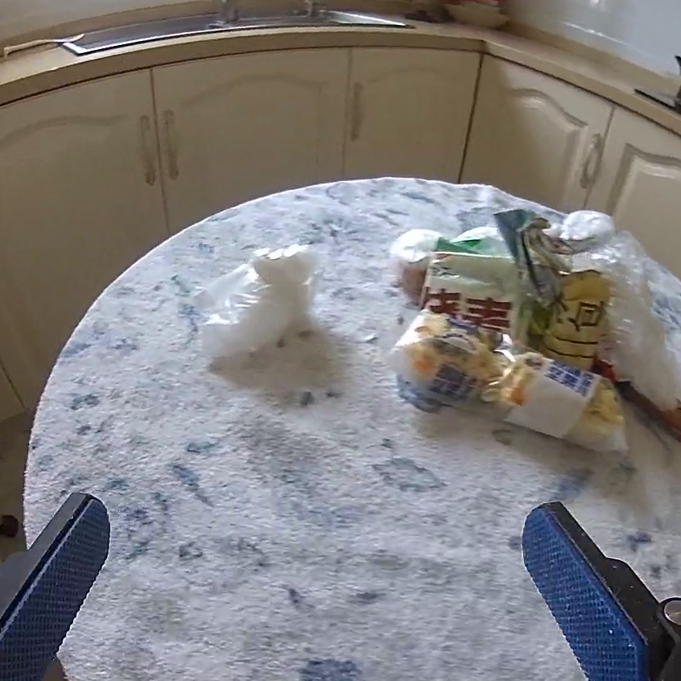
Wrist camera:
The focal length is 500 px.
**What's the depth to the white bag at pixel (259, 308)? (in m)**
0.329

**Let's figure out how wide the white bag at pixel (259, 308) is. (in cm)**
8.5

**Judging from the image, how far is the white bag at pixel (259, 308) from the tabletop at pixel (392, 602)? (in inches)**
7.9

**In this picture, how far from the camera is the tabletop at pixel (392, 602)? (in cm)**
22.2

